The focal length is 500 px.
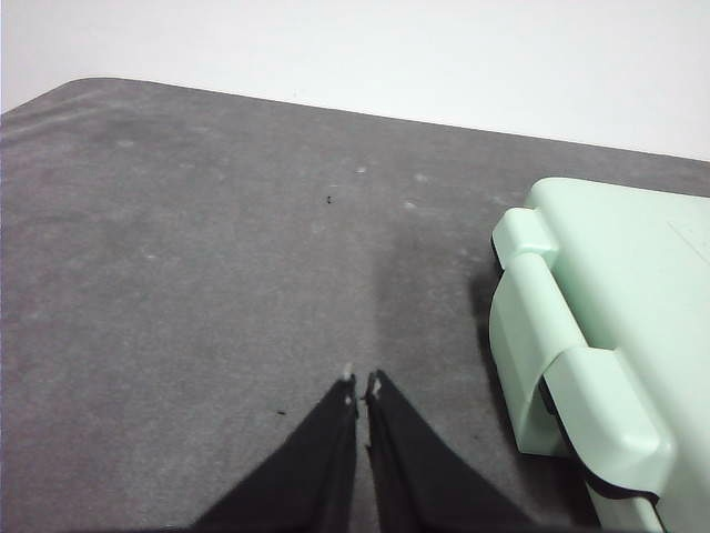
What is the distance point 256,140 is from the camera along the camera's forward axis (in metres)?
0.551

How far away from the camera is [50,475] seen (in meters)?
0.211

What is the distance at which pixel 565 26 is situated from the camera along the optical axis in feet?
2.029

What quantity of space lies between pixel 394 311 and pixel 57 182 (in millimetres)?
299

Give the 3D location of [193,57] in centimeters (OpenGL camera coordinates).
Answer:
(-21.5, 26.6, -64.2)

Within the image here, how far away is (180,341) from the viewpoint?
0.285 metres

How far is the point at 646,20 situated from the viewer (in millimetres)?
613

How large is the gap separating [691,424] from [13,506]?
0.832 feet

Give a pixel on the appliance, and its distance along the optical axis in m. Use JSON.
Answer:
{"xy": [605, 333], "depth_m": 0.217}

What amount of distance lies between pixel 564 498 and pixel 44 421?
0.794 feet

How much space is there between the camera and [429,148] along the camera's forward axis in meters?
0.613

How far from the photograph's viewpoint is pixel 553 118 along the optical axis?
2.250ft

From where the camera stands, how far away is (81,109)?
21.90 inches

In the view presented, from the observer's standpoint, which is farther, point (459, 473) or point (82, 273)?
point (82, 273)

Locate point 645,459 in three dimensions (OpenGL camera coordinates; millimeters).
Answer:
(95, -65, -171)

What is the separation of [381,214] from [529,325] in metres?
0.229

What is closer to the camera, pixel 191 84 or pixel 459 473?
pixel 459 473

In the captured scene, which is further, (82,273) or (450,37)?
(450,37)
